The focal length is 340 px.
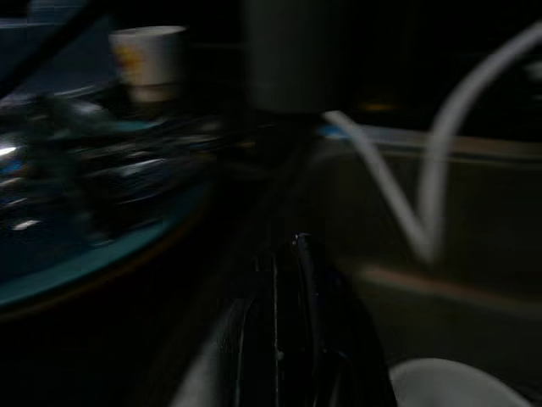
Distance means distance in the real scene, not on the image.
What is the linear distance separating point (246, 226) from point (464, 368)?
25.7 cm

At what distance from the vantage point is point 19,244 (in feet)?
0.565

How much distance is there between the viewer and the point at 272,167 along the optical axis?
29.6 centimetres

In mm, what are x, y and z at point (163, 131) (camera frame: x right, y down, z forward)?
(-79, -49, 250)

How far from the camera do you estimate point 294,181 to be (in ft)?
1.047

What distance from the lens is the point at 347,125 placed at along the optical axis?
15.17 inches

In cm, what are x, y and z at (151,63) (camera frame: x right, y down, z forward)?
(-14.3, -16.1, 40.6)

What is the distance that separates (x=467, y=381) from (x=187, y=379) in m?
0.281

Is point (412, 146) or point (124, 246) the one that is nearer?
point (124, 246)

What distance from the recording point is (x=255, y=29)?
0.354 metres

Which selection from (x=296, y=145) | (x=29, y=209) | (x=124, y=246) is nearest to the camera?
(x=124, y=246)

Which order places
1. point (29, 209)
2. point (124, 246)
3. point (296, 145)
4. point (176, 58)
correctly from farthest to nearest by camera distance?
1. point (176, 58)
2. point (296, 145)
3. point (29, 209)
4. point (124, 246)

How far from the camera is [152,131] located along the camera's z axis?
0.250m

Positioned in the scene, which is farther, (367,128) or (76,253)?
(367,128)

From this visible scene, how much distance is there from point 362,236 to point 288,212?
15.8cm

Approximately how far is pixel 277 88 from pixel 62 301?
29.7cm

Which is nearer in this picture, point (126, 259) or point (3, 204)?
point (126, 259)

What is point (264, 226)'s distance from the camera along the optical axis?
0.253 meters

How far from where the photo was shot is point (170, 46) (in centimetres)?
40.8

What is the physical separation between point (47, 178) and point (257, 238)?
0.131 m

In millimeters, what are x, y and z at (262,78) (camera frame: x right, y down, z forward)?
(-9, -132, 376)

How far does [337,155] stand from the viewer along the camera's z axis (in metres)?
0.372

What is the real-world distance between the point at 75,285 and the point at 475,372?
1.138 feet
